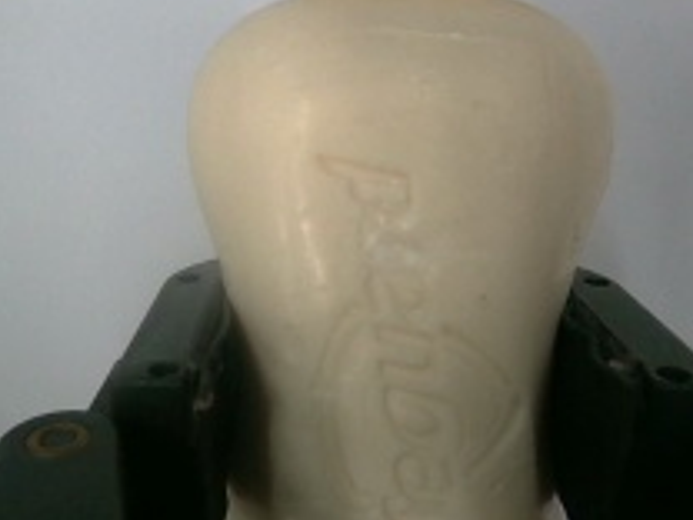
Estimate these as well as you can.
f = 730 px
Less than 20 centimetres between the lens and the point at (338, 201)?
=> Yep
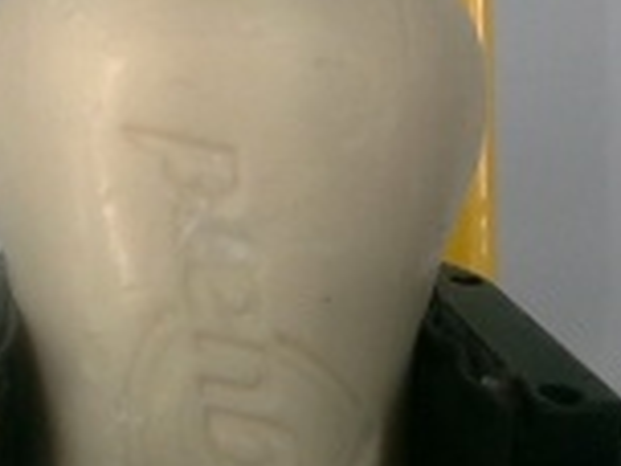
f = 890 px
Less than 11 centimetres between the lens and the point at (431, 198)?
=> Yep
